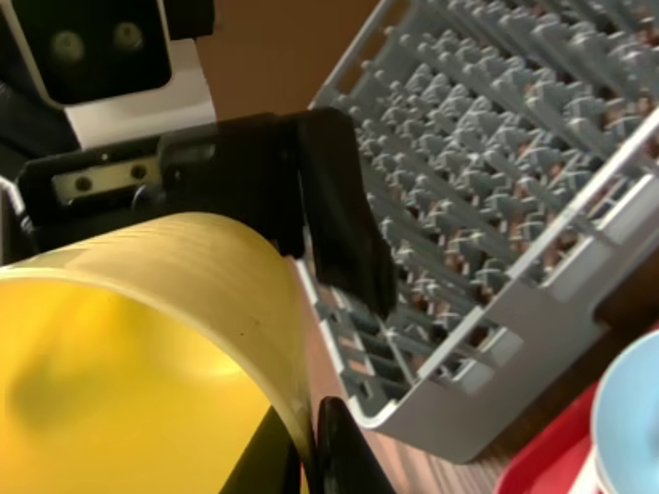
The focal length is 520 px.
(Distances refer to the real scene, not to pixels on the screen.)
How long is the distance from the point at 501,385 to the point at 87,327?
0.333 metres

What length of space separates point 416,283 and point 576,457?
0.223 metres

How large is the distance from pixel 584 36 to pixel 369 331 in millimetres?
335

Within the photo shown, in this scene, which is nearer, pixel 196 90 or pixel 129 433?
pixel 129 433

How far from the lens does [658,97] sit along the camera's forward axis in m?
0.414

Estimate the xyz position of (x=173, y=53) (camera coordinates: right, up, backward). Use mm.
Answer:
(-53, 65, -172)

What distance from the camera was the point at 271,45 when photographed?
0.739 meters

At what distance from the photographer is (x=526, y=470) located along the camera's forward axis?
0.383 meters

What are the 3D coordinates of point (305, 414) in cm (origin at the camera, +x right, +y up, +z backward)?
(-0.4, -2.6, -8.2)

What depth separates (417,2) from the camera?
66.9 cm

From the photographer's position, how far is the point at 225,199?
195mm

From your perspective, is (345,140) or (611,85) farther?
(611,85)

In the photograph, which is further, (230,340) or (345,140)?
(345,140)

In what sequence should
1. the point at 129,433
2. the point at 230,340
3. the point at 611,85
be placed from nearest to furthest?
the point at 230,340, the point at 129,433, the point at 611,85

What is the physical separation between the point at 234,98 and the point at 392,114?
24.8 centimetres

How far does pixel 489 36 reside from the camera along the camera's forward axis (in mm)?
585

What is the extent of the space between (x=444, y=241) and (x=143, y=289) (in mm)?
495

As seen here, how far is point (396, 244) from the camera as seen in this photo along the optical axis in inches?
22.33

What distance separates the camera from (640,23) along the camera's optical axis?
1.459 feet

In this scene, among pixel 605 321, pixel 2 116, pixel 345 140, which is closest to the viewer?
pixel 345 140

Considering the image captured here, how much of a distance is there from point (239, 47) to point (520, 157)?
1.437 feet

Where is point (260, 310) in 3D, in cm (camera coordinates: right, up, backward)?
(-1.3, -1.2, -9.6)

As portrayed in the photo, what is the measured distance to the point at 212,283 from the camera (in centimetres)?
8.9
